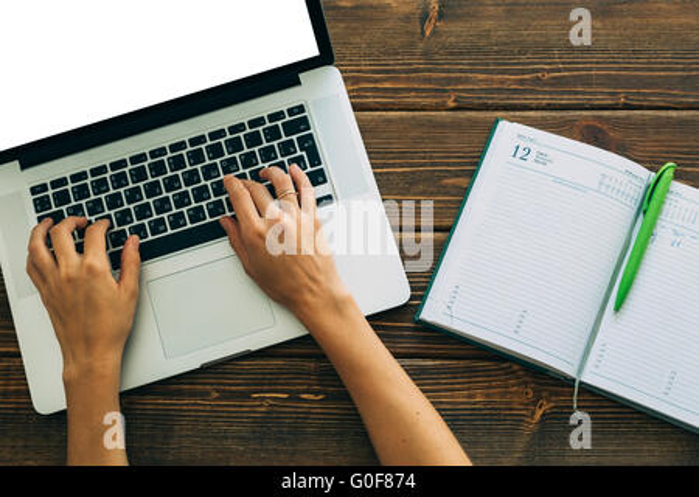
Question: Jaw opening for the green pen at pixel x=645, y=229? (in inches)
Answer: roughly 0.5 inches

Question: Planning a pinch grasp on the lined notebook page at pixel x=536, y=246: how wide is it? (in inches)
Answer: Maybe 5.8 inches.

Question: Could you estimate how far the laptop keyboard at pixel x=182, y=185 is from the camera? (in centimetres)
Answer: About 66.4 centimetres.

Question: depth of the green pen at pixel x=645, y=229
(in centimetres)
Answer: Somewhere near 65.2 centimetres.

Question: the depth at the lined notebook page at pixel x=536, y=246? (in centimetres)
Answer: Roughly 66.5 centimetres from the viewpoint.

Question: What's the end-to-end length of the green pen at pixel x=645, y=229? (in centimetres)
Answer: About 14.2 centimetres.

